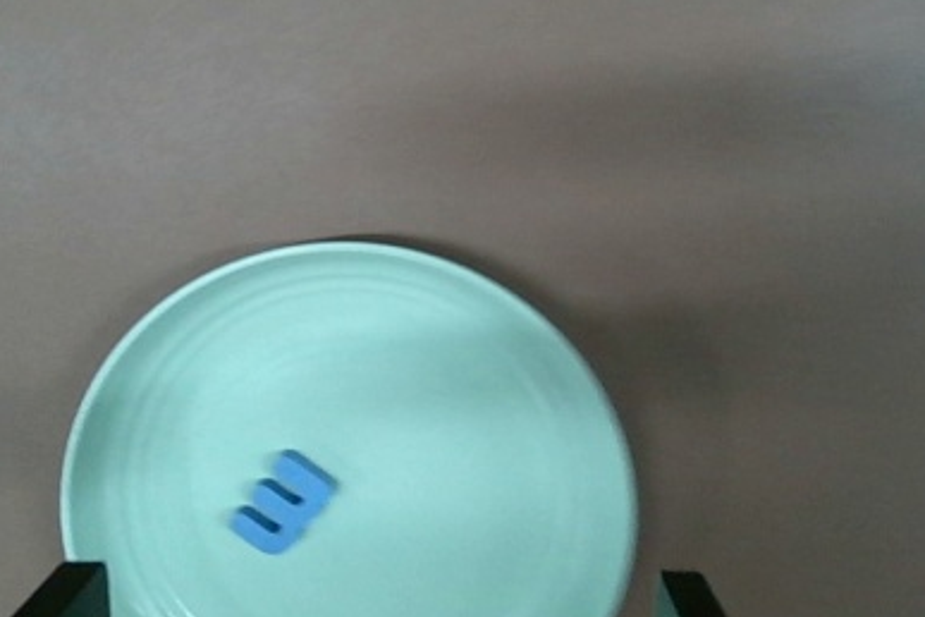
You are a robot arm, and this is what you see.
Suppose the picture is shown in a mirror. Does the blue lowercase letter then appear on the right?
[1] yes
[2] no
[1]

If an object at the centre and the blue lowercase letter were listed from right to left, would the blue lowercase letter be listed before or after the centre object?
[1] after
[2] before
[1]

